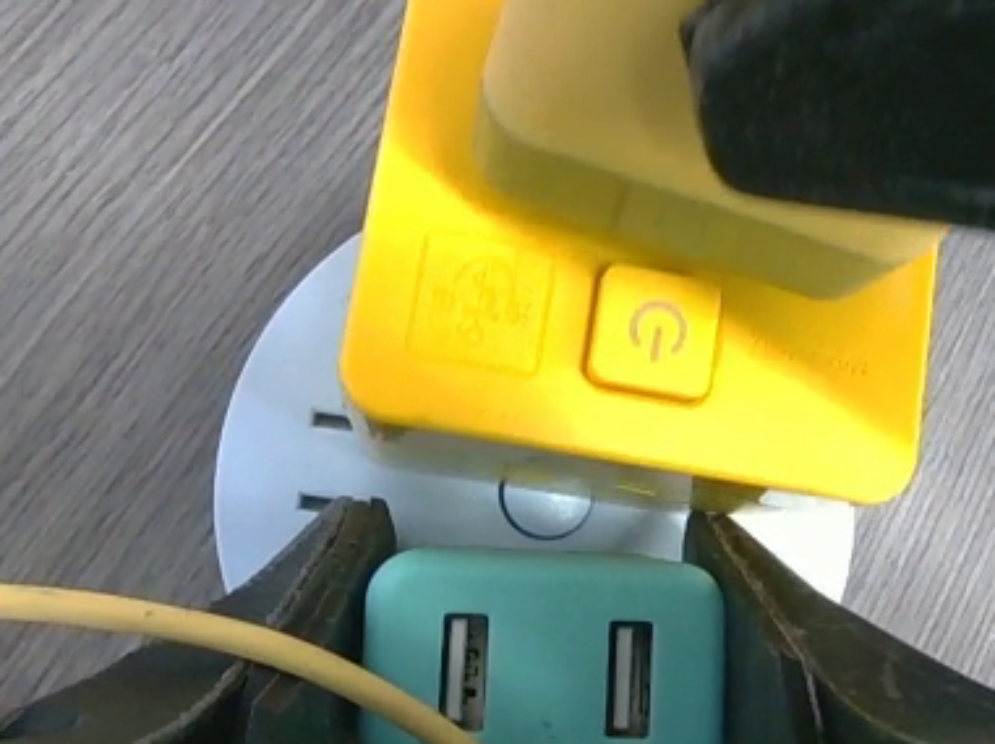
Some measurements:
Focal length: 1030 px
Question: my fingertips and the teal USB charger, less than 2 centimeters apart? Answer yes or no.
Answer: No

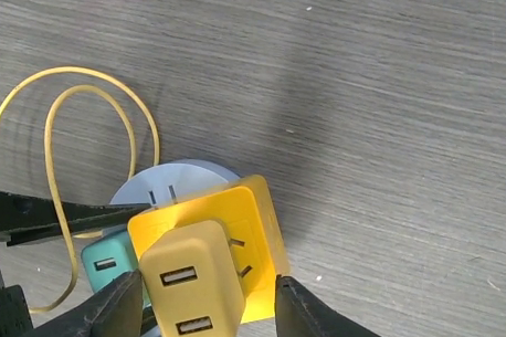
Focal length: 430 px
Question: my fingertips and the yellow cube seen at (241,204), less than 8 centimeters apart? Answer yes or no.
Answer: Yes

